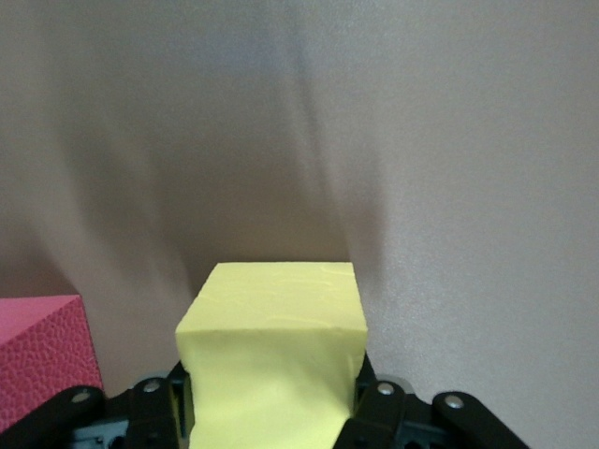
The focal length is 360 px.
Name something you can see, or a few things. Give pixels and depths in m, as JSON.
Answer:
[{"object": "yellow block", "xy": [272, 351], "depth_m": 0.115}]

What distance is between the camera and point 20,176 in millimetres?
174

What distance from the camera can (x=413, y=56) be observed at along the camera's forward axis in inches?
6.01

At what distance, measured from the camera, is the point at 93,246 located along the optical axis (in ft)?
0.592

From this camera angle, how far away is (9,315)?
6.59 inches

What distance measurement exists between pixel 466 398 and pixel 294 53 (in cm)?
14.4

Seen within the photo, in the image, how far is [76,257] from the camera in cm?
18.2

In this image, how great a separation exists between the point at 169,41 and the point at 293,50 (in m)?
0.054

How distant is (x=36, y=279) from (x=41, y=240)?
0.071 ft

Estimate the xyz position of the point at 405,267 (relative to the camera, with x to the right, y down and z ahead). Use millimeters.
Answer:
(49, 19, 174)

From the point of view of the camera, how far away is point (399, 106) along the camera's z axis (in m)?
0.158

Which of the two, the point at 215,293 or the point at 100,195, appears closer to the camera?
the point at 215,293

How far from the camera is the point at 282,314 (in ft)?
0.399

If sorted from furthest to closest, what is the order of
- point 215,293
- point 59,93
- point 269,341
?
1. point 59,93
2. point 215,293
3. point 269,341

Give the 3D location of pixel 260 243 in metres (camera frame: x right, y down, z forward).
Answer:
(-0.020, 0.007, 0.175)

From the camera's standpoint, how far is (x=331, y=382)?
0.117 m

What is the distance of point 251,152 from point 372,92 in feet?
0.197
